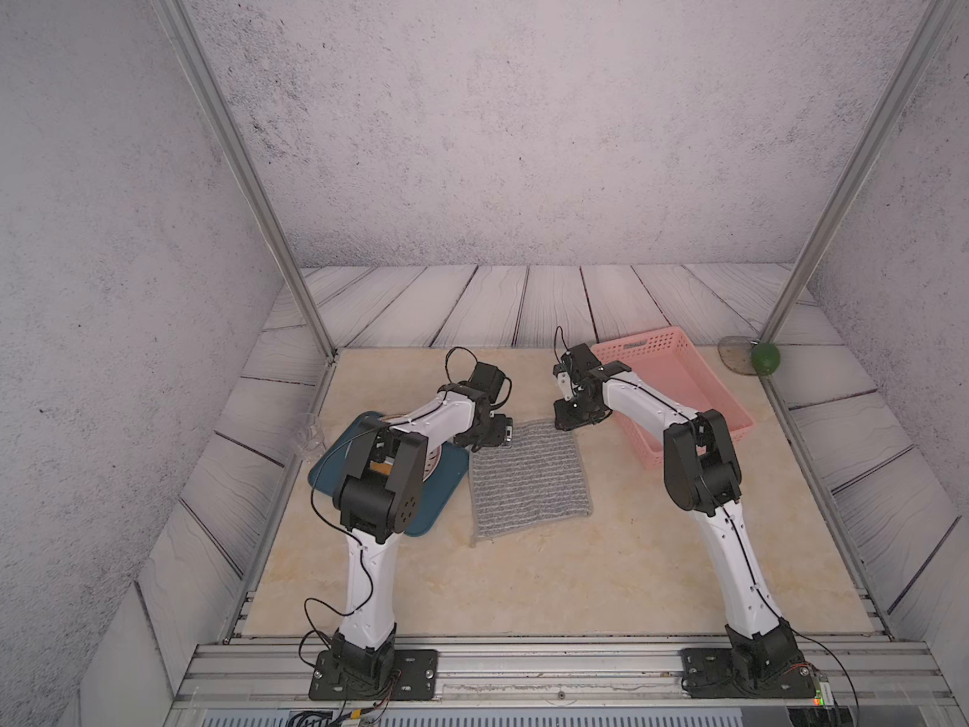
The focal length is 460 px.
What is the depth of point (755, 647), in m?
0.641
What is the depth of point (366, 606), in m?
0.611
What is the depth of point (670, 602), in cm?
82.1
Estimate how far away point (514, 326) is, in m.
1.216
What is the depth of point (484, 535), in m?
0.896
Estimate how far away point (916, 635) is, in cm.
79.4
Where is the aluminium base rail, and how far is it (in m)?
(883, 677), 0.751 m
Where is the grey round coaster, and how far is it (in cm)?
(737, 352), 122.9 cm
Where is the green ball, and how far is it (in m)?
(766, 358), 1.164 m
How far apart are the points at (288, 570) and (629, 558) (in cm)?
64.9
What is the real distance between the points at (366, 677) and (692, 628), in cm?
53.9
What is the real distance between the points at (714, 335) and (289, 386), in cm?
109.9
